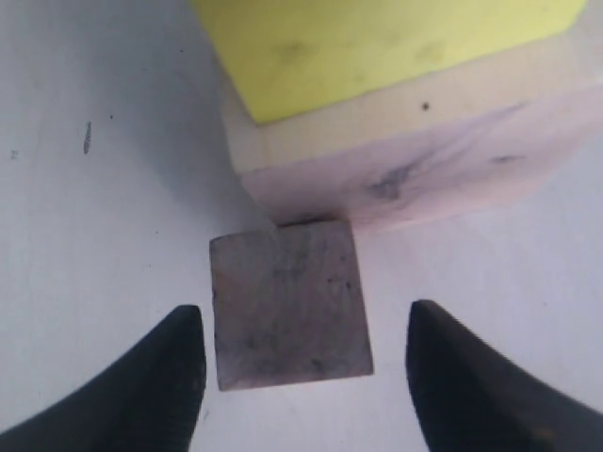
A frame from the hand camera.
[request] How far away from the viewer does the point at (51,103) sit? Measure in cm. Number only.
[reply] 19.7
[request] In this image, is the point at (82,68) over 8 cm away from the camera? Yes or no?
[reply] Yes.
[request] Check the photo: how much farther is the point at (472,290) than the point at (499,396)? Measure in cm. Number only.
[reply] 7.3
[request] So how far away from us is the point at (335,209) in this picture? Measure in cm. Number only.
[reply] 12.1
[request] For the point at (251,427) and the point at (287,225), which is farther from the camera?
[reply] point at (251,427)
